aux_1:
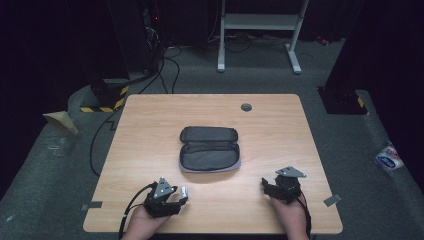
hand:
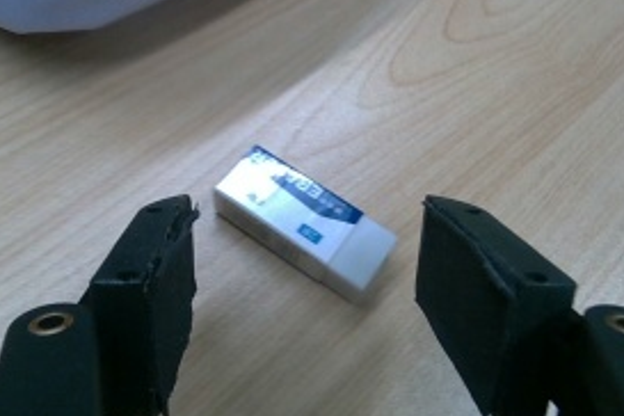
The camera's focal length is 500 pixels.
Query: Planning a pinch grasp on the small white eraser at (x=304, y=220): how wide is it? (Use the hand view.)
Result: 1.9 centimetres
